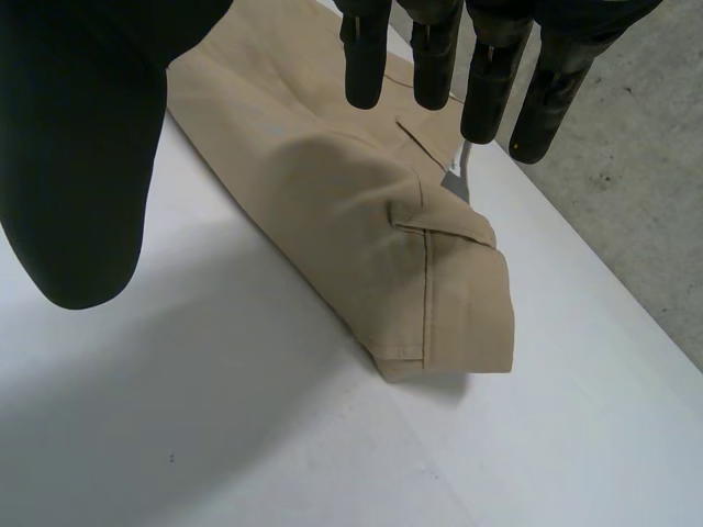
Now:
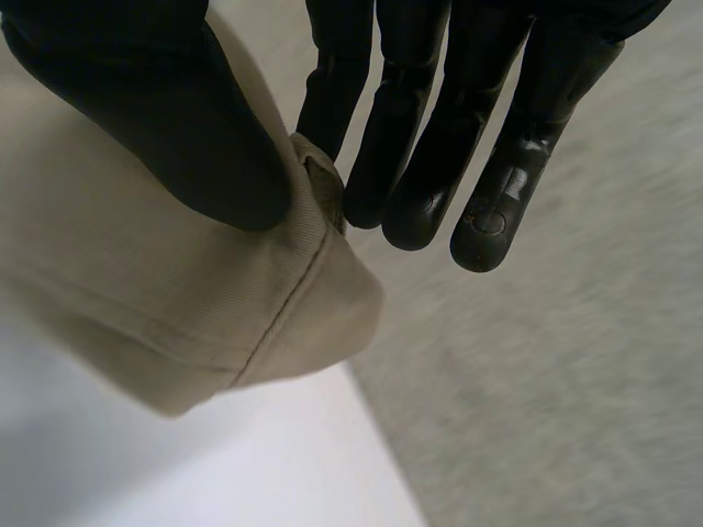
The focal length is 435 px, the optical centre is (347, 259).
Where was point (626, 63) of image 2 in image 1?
out of view
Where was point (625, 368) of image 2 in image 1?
out of view
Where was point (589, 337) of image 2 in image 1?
out of view
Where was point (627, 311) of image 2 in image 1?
out of view
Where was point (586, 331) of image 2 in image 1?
out of view
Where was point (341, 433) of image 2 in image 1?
[610, 307]
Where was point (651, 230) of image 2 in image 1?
out of view
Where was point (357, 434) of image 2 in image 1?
[626, 309]
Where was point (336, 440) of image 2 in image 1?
[609, 314]
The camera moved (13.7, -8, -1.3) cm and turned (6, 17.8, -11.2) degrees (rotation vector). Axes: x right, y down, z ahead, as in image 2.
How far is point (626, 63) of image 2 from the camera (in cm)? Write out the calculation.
Match in image 1: out of view, so can't triangulate
Depth ≈ 57.9 cm
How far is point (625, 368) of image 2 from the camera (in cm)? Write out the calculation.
Match in image 1: out of view, so can't triangulate
Depth ≈ 57.5 cm
